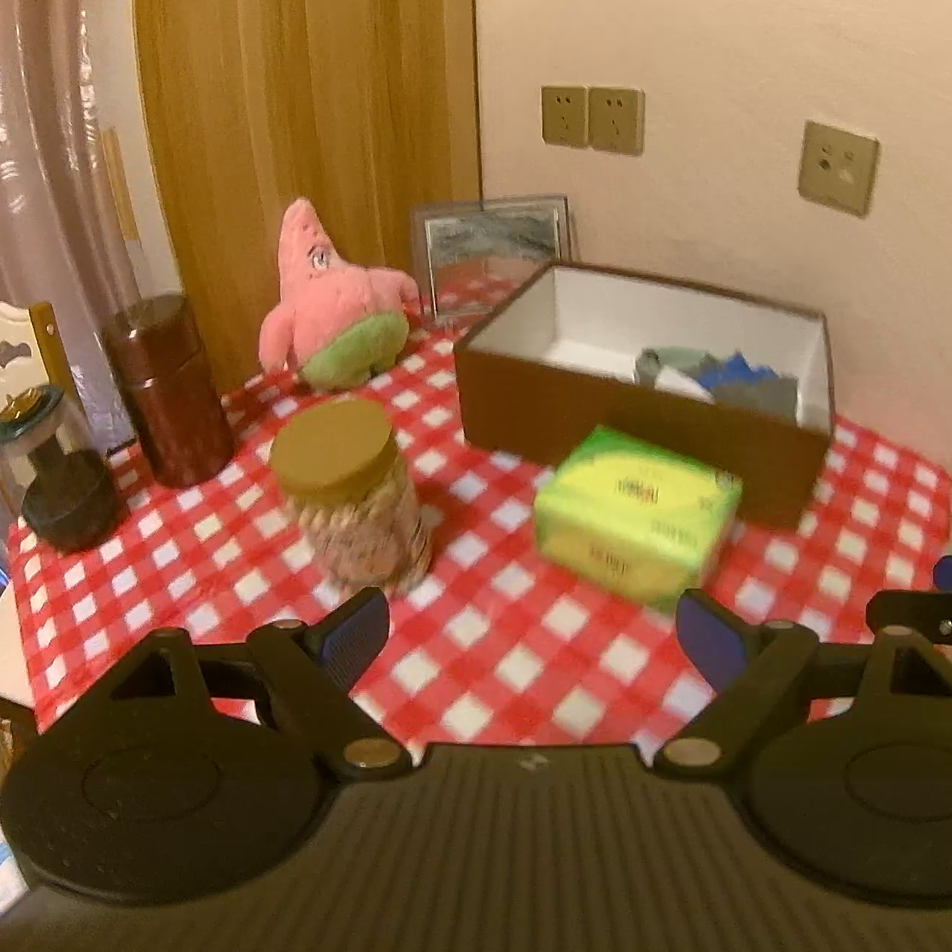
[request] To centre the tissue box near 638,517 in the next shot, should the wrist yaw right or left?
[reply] Right
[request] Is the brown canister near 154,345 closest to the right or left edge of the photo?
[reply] Left
